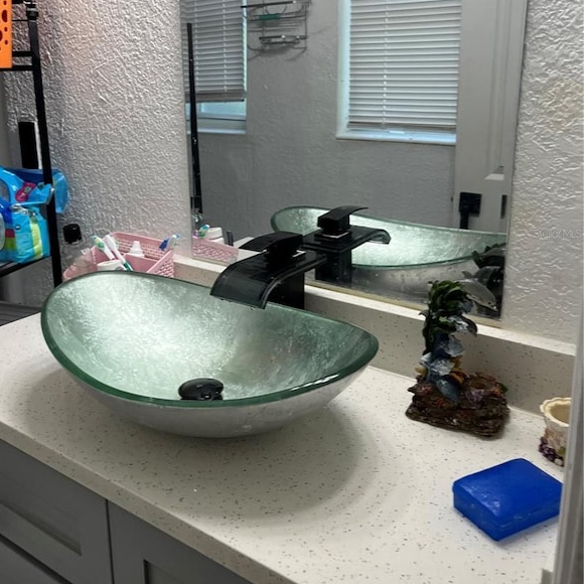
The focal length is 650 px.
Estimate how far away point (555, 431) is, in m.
0.832
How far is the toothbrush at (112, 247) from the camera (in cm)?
141.9
